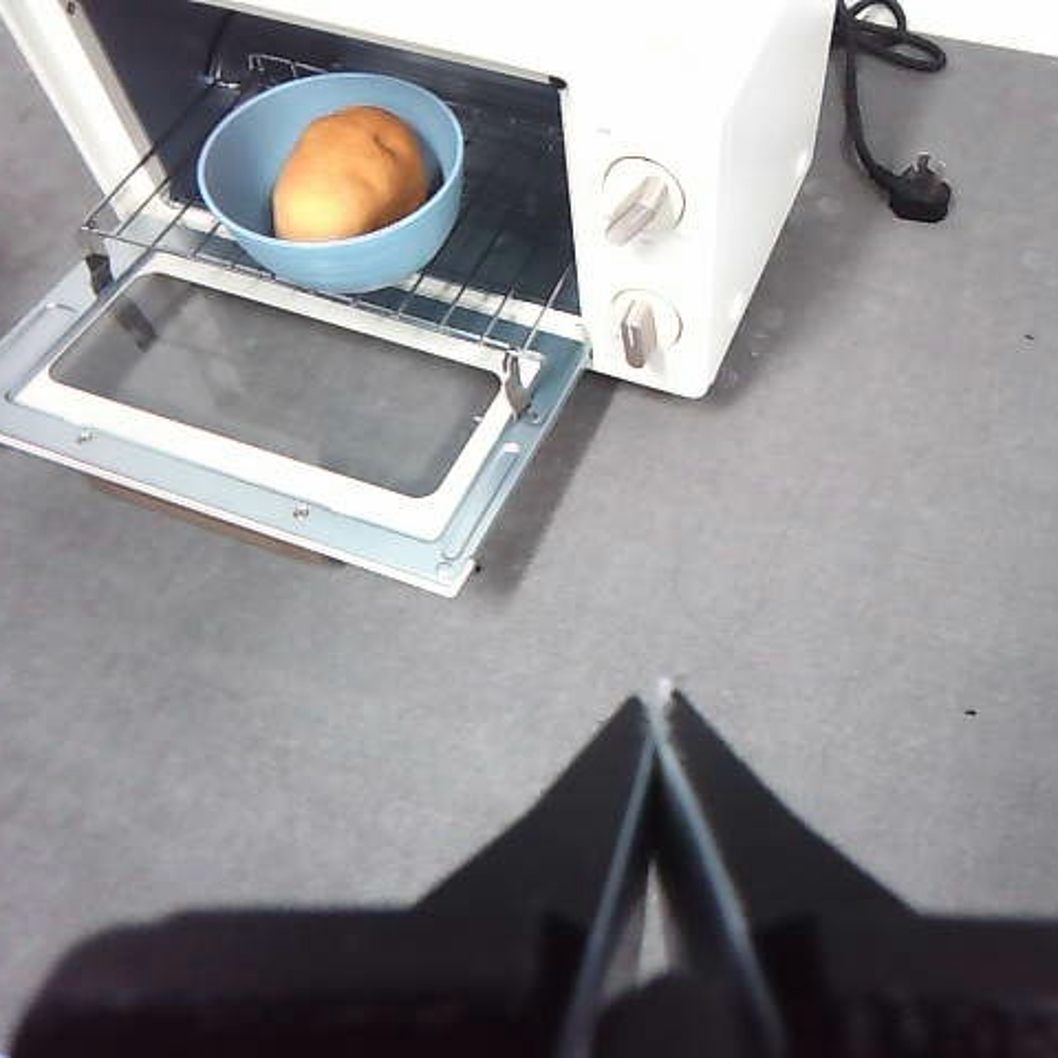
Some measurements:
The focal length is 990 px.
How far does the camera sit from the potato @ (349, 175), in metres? About 0.443 metres.
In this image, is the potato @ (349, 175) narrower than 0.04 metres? No.
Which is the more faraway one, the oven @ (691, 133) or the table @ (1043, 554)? The table.
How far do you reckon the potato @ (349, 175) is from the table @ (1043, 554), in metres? About 0.380 metres.
